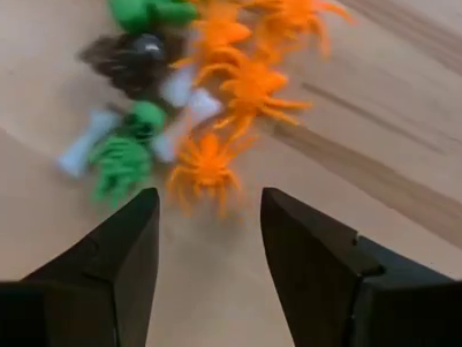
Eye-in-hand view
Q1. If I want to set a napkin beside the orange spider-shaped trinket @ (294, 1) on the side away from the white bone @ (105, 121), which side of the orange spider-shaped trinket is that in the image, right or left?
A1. right

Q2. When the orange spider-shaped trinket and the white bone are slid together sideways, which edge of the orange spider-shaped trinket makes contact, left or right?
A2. left

